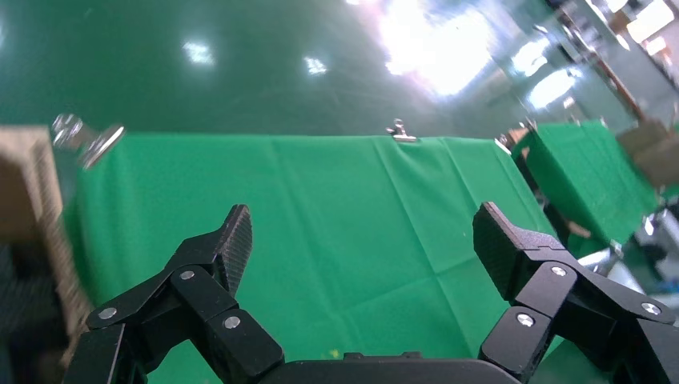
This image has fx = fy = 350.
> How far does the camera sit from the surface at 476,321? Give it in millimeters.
745
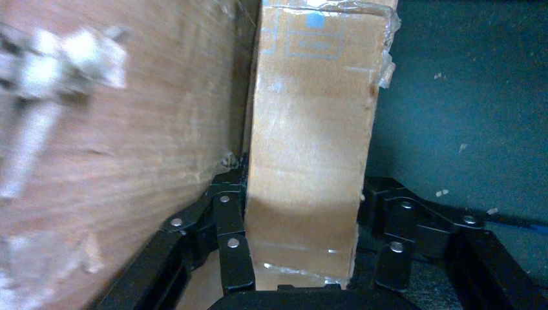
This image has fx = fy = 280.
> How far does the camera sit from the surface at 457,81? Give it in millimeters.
235
